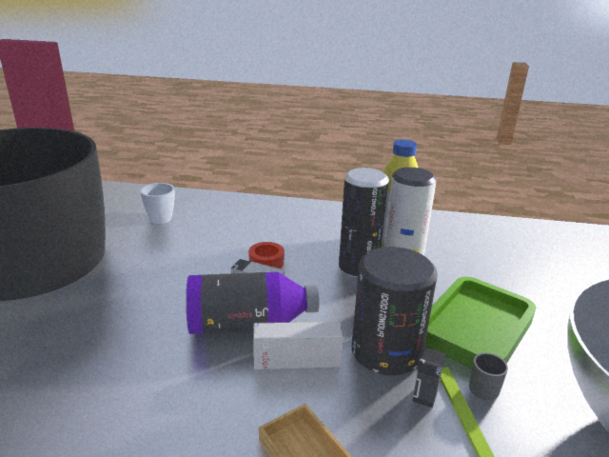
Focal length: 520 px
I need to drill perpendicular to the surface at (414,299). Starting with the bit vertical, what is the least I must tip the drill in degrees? 90
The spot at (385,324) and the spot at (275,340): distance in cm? 11
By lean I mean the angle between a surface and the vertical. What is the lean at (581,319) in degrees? 19
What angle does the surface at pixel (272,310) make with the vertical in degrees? 17
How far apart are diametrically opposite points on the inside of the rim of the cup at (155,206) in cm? 4
